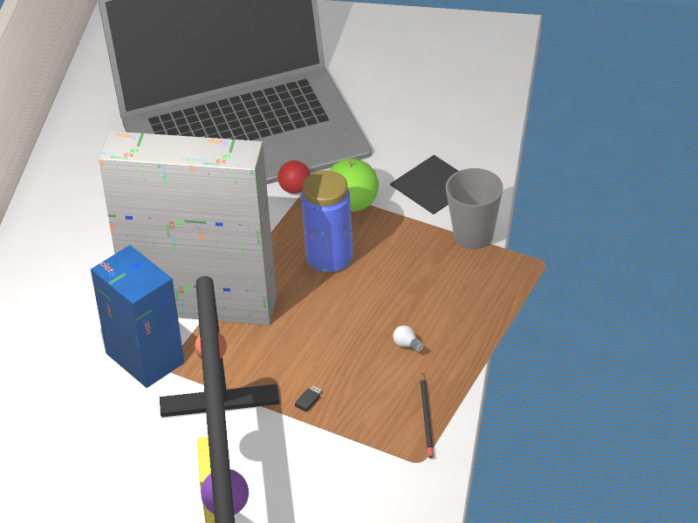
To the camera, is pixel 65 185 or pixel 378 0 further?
pixel 378 0

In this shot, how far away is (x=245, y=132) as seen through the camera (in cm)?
294.7

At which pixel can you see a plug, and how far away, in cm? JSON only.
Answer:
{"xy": [308, 398], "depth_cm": 254.8}

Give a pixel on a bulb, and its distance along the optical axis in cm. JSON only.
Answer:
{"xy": [407, 338], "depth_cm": 260.0}

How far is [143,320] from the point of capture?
2.50 meters

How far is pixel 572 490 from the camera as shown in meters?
3.24

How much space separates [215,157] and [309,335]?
1.030ft

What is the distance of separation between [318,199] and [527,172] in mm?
1270

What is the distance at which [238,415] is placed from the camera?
2542mm

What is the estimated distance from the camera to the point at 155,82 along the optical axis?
2971 millimetres

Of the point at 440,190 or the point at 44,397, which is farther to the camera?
the point at 440,190

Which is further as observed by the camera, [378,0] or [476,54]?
[378,0]

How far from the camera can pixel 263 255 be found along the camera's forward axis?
2566 millimetres

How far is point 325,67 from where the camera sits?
3.06 meters

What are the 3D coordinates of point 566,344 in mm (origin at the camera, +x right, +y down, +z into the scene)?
(400, 153, 3486)

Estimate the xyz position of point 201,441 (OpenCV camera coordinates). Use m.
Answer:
(-0.180, 0.221, 2.328)

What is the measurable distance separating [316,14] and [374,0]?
50.58 inches

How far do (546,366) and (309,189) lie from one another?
95.0 centimetres

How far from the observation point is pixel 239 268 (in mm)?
2589
